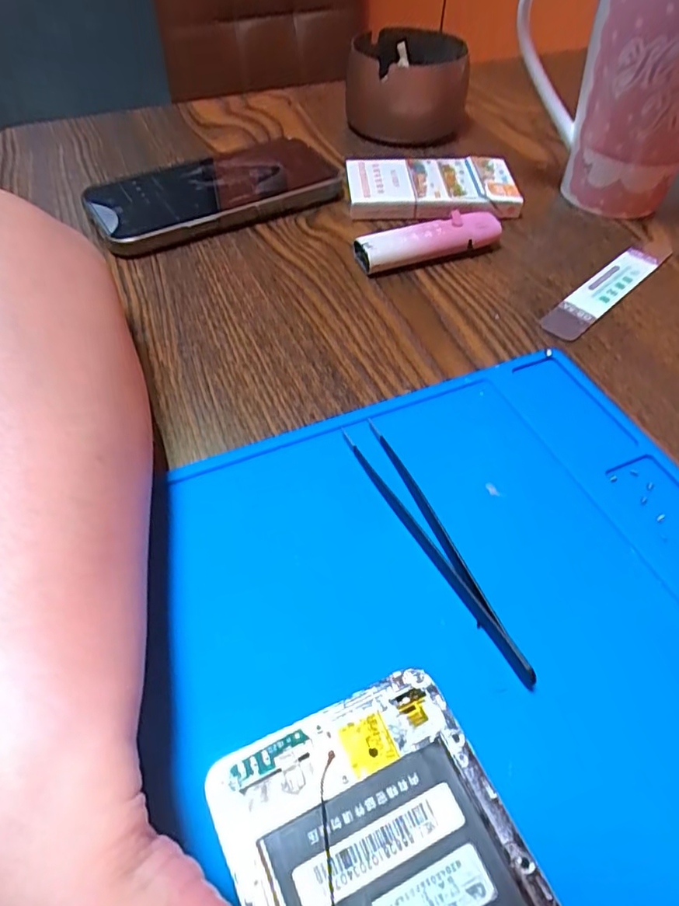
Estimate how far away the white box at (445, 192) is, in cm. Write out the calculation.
Opposite edges: (348, 188), (517, 187)
Real span parallel to the image plane ≈ 10.7 cm
Apparent span = √((517 - 348)² + (188 - 187)²) = 169 px
Focal length ≈ 570 px
Depth = focal length · real span / apparent span = 570 · 10.7 / 169 = 36.1 cm
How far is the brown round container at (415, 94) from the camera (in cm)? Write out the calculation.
Opposite edges: (345, 87), (468, 87)
Real span parallel to the image plane ≈ 9.0 cm
Apparent span = 468 - 345 = 123 px
Depth = focal length · real span / apparent span = 570 · 9.0 / 123 = 41.7 cm
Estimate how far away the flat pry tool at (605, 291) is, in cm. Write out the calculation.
Opposite edges: (553, 336), (664, 242)
Real span parallel to the image plane ≈ 7.9 cm
Apparent span = √((664 - 553)² + (336 - 242)²) = 145 px
Depth = focal length · real span / apparent span = 570 · 7.9 / 145 = 31.1 cm
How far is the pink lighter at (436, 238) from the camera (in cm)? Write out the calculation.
Opposite edges: (355, 258), (499, 222)
Real span parallel to the image plane ≈ 8.3 cm
Apparent span = √((499 - 355)² + (258 - 222)²) = 148 px
Depth = focal length · real span / apparent span = 570 · 8.3 / 148 = 32.0 cm
